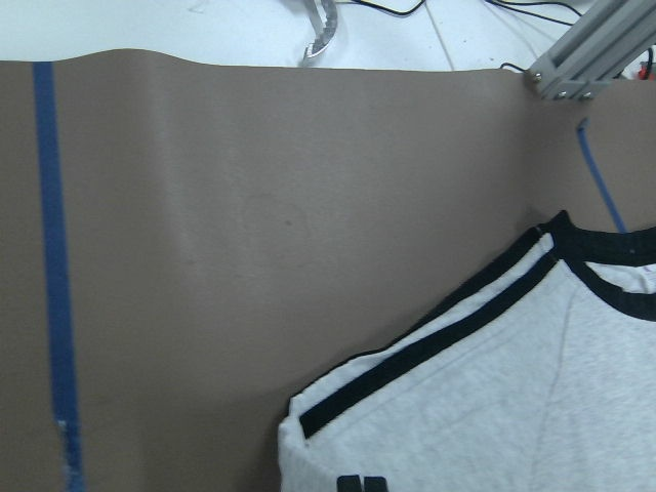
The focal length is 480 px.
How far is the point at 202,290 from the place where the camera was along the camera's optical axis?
249 millimetres

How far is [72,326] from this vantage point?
0.729ft

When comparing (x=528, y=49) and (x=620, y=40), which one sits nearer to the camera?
(x=620, y=40)

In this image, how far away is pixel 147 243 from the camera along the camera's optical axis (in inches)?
9.81

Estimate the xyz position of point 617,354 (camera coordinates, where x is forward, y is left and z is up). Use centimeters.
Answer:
(32.9, -20.0, -7.3)

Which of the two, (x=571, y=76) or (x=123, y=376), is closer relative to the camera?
(x=123, y=376)

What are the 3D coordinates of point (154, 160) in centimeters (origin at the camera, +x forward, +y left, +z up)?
(26.9, 9.8, 5.0)

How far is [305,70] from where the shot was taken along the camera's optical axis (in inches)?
13.11

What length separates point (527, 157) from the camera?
37.8cm

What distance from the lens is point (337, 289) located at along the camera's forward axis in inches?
10.89

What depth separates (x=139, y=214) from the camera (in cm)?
25.4

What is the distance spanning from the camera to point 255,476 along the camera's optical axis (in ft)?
0.736

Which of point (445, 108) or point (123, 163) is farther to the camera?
point (445, 108)

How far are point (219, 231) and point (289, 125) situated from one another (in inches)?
3.55

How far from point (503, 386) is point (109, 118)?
0.280 meters

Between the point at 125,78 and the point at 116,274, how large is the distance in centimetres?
12.3

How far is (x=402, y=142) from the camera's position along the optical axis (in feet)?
1.109

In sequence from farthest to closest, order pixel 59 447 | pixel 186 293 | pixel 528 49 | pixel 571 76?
pixel 528 49 → pixel 571 76 → pixel 186 293 → pixel 59 447

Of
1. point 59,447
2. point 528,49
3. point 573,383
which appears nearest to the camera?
point 59,447

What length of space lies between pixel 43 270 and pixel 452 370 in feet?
0.738

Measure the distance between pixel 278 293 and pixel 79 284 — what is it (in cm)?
9.9

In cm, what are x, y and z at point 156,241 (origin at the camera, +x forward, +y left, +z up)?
(25.1, 9.1, 0.4)

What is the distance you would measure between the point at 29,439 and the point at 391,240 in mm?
213
